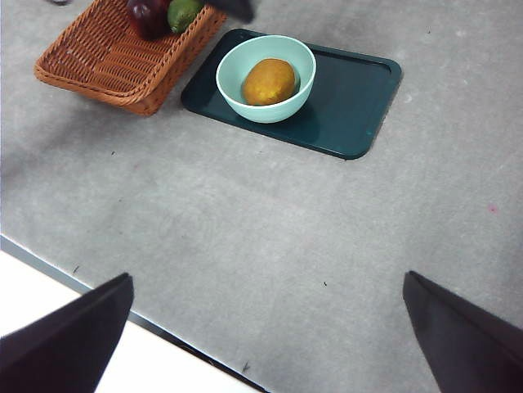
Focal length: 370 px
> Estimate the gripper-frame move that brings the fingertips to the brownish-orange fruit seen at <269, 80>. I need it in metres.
Shift 0.001 m right, 0.040 m up and 0.359 m forward.
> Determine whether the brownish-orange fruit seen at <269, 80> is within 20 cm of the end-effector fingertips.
nope
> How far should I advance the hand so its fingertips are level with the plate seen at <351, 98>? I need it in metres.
0.380 m.
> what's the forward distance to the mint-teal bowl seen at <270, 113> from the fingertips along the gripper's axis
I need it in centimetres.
About 32.4 cm, forward only.
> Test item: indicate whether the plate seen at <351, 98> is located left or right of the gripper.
Right, judging by the image.
